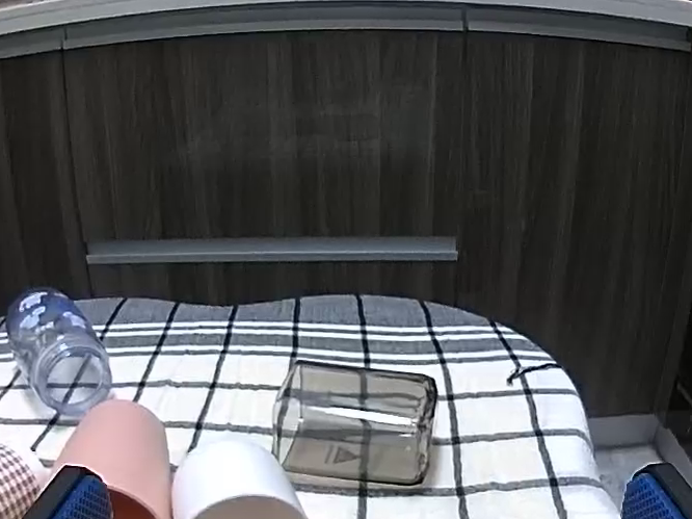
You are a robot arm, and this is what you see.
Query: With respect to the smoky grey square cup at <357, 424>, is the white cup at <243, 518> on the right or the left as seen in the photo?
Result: Left.
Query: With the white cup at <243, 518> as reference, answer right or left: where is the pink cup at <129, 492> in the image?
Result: Left.
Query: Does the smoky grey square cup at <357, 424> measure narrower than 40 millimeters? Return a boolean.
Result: False
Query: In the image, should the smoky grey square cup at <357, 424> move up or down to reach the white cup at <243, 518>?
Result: Down.
